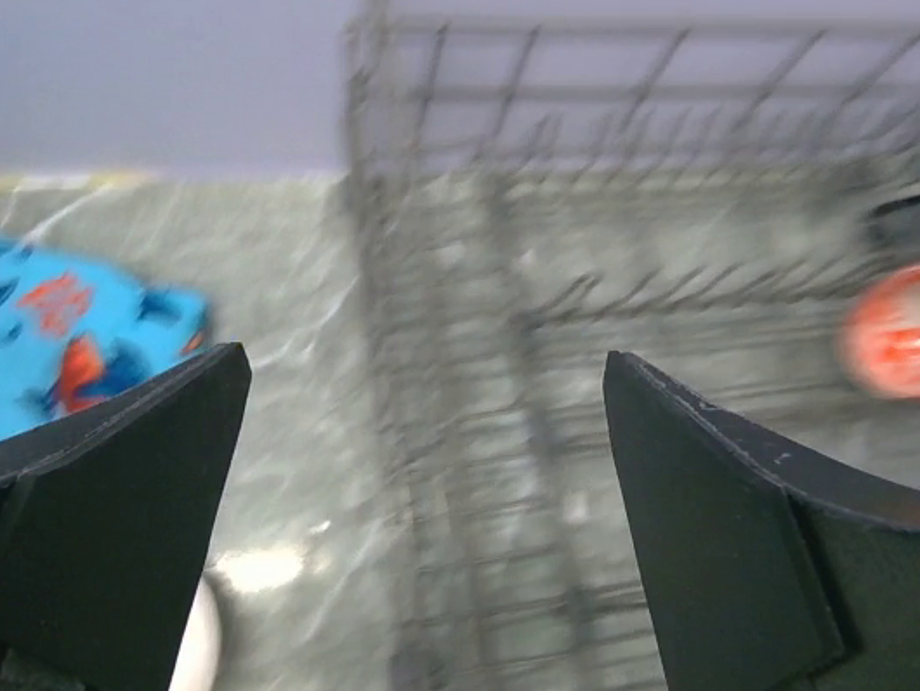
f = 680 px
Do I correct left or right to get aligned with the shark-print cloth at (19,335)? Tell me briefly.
Measured against the claw, the shark-print cloth lies left.
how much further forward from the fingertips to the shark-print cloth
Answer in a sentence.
Depth-wise, along the approach, the shark-print cloth lies in front of the fingers by 159 mm.
